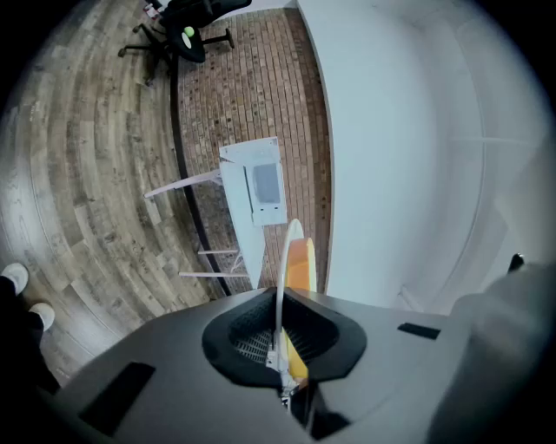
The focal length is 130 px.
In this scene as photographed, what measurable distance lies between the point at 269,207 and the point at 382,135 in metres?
1.119

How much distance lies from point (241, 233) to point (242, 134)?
871 mm

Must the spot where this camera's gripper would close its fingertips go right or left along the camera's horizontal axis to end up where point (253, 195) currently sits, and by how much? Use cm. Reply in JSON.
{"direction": "left", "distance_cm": 17.9}

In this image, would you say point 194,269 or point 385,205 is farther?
point 194,269

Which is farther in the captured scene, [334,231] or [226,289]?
[226,289]

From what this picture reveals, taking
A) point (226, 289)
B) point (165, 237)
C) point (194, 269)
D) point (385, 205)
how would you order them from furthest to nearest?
point (226, 289) → point (194, 269) → point (385, 205) → point (165, 237)

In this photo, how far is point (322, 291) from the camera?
1601 millimetres

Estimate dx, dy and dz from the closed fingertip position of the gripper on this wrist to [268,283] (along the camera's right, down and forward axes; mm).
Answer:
(-128, 701, 1432)

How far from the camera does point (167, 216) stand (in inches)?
36.73

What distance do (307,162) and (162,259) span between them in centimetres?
144.6

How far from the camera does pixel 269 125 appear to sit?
37.60 inches

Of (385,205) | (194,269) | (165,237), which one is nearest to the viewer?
(165,237)

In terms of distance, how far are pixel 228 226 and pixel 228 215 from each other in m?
0.123

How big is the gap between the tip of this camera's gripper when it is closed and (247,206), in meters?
0.787

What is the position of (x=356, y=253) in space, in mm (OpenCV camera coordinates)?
(811, 321, 1215)

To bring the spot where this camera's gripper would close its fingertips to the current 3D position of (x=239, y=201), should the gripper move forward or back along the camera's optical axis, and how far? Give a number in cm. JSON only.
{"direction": "forward", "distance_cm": 60.8}

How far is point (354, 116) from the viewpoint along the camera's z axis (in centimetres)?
76.9

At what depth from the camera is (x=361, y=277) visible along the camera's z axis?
4.371ft

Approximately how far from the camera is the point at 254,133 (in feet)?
3.223

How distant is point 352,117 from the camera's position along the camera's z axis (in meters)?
0.774

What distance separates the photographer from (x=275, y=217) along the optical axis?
35.54 inches

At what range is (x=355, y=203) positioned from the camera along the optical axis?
1.031 meters

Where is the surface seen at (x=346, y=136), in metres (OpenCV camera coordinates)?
(0.527, -0.664, 0.838)

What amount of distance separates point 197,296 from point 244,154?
4.577 ft

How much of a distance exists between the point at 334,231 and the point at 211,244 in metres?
1.281

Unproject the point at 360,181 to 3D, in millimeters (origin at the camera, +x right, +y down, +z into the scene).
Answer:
(682, -340, 959)
